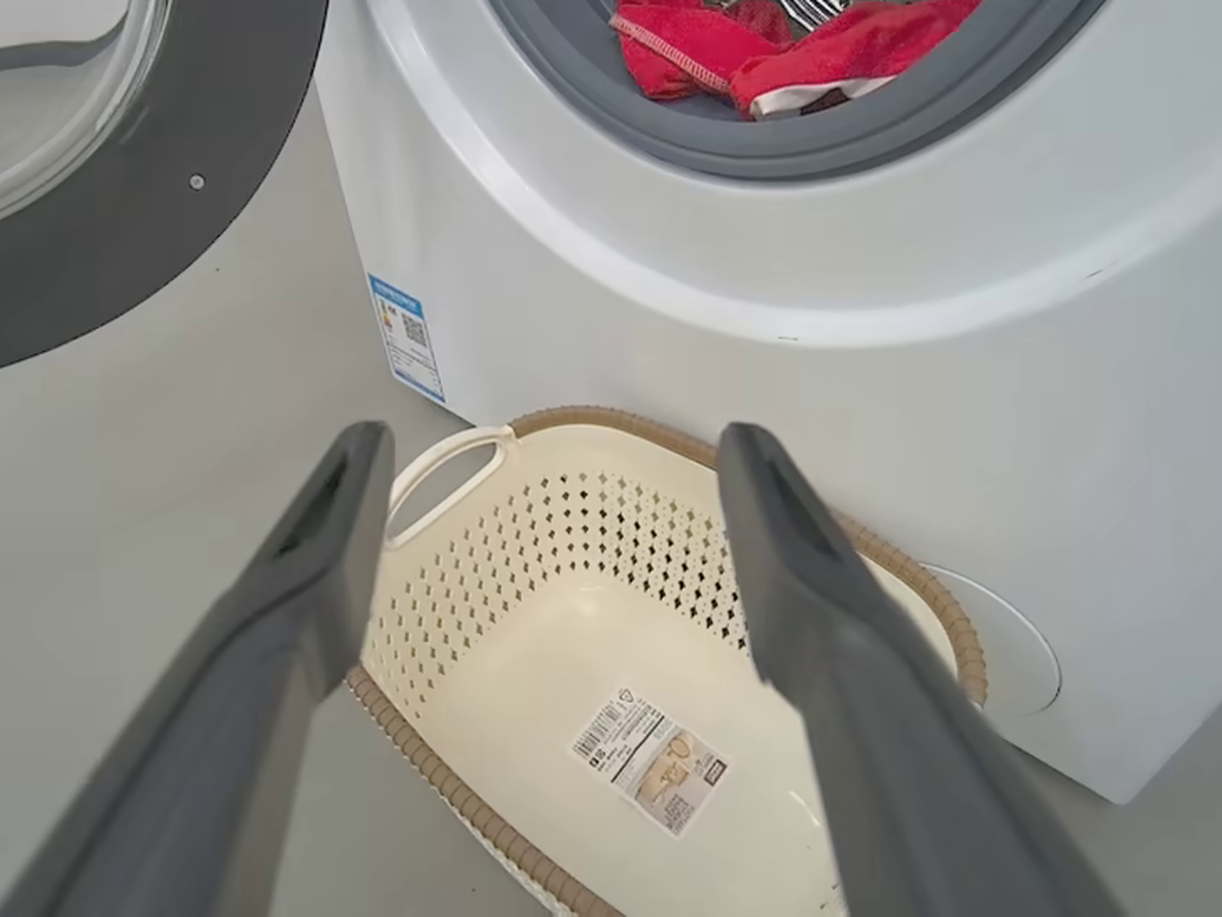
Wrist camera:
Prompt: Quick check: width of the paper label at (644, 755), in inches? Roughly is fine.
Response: Roughly 2 in.

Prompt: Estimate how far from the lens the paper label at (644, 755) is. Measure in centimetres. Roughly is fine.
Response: Roughly 49 cm.

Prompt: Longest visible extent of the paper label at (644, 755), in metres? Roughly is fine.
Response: Roughly 0.08 m.

